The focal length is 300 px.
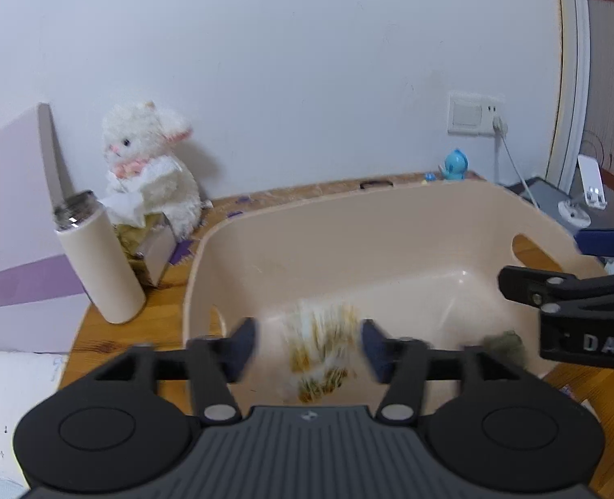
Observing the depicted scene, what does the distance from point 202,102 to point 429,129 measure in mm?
440

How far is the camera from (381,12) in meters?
0.399

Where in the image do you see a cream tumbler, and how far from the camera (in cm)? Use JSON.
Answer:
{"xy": [98, 263], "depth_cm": 26.4}

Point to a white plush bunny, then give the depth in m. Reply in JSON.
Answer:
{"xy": [151, 166], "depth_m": 0.384}

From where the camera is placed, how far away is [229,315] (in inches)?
9.57

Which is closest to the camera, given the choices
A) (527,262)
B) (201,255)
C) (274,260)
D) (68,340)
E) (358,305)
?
(201,255)

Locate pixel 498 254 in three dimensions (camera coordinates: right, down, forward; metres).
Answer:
(0.209, 0.005, 0.284)

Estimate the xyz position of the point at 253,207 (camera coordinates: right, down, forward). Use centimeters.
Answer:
(-9.2, -7.3, 51.7)

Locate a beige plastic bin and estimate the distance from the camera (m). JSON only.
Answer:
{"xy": [349, 247], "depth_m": 0.292}

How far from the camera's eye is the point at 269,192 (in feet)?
1.845

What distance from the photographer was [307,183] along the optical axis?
57.7 cm

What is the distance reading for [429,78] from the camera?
0.483 metres

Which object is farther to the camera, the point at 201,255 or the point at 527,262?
the point at 527,262

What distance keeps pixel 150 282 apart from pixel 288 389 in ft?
0.769

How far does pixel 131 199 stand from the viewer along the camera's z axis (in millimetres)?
345

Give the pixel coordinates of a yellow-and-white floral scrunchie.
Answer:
(321,348)

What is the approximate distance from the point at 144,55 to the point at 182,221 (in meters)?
0.301

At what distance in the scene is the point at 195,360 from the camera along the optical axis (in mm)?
83

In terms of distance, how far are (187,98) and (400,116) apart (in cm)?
39.2

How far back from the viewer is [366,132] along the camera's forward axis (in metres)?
0.535

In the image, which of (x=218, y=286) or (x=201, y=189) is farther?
(x=201, y=189)
